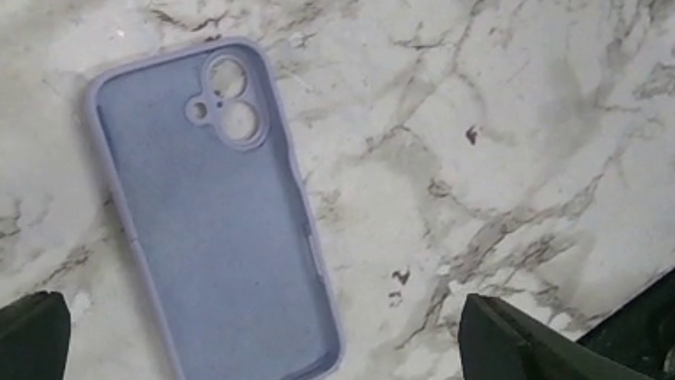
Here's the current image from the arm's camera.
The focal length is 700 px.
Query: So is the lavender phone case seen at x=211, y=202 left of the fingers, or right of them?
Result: left
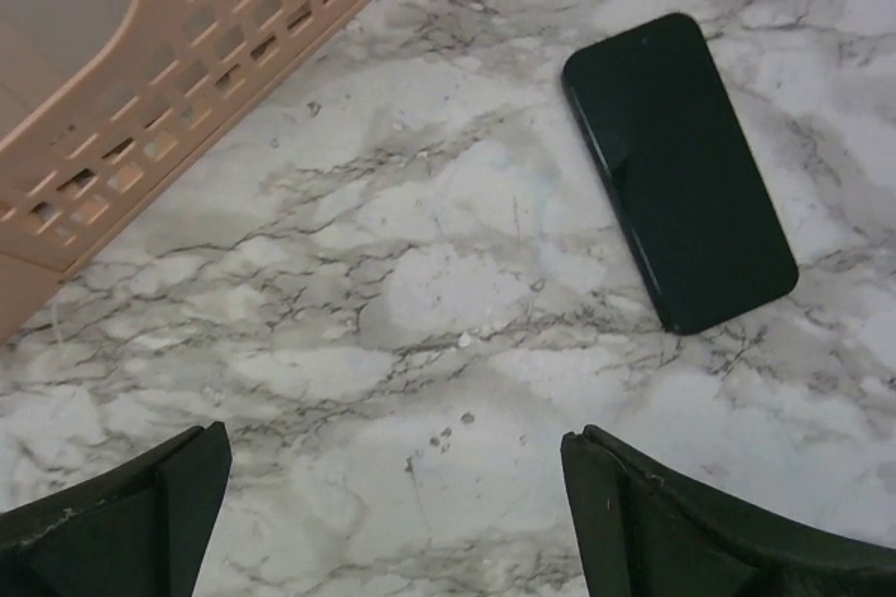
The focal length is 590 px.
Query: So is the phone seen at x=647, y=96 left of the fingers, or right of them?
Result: right
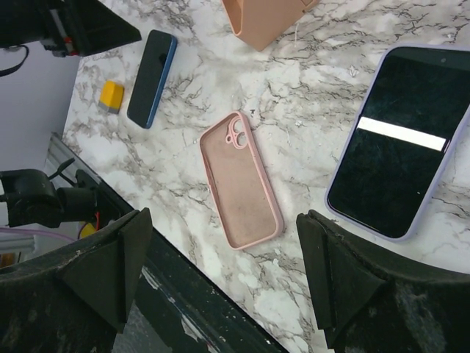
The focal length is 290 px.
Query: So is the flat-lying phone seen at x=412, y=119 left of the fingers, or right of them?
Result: right
